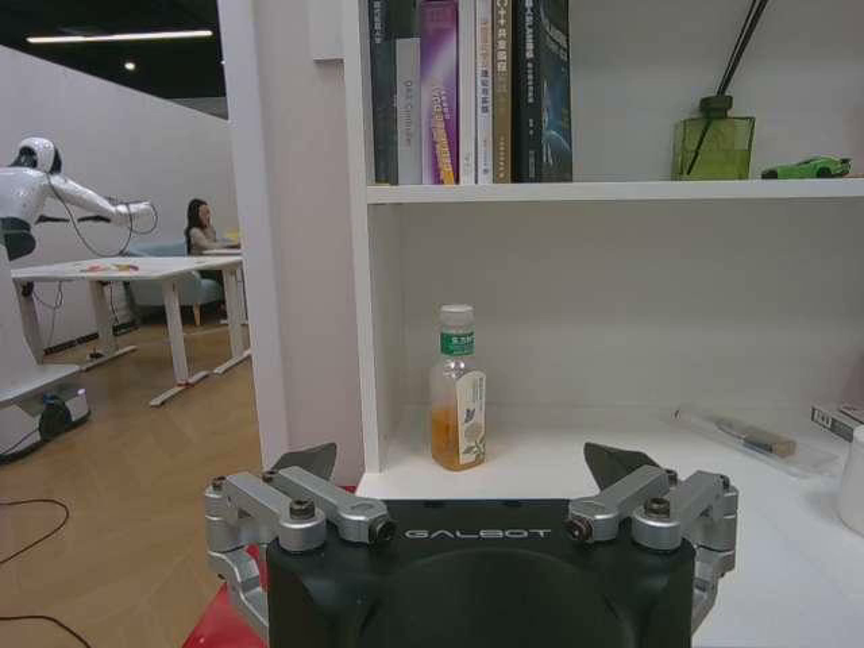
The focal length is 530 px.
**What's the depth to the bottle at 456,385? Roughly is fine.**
0.64m

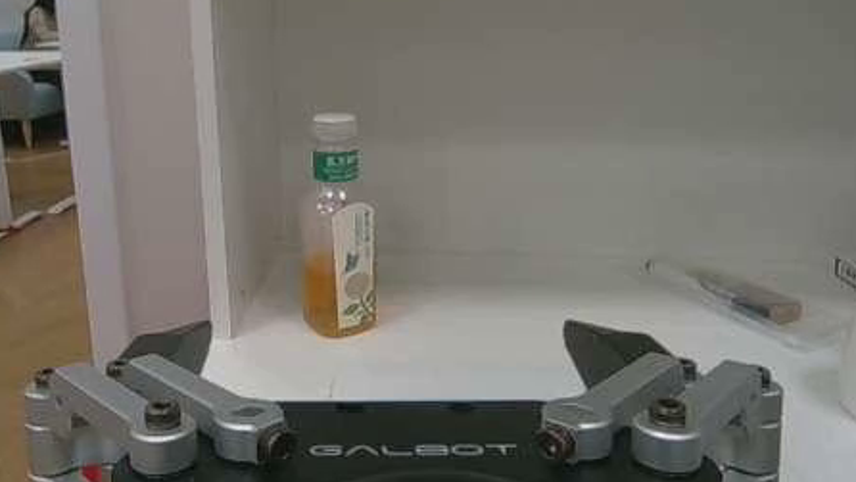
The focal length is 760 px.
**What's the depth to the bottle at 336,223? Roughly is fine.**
0.67m

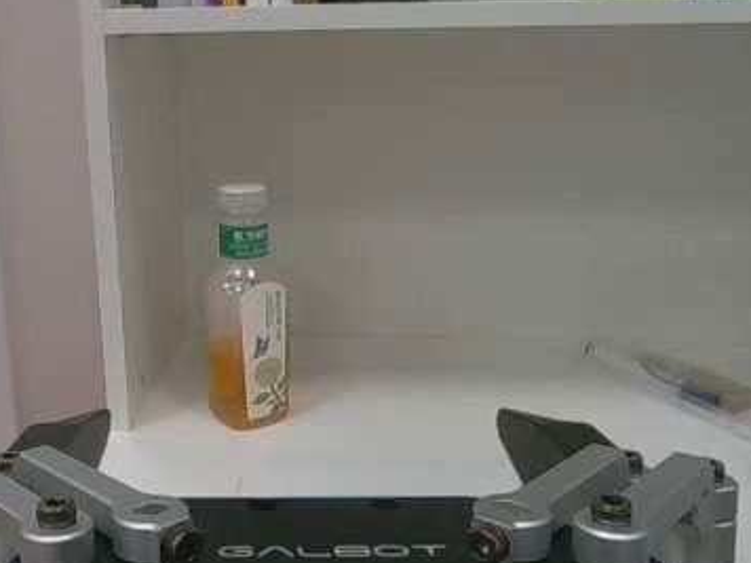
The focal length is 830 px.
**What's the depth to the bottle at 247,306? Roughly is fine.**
0.67m

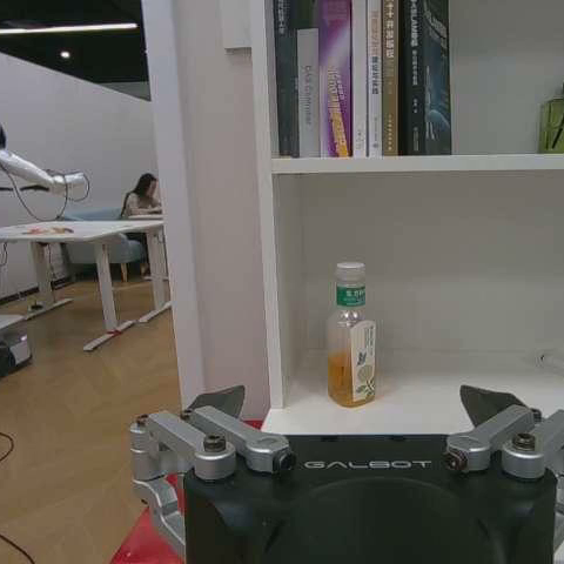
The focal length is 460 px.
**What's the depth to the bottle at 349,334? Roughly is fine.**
0.63m

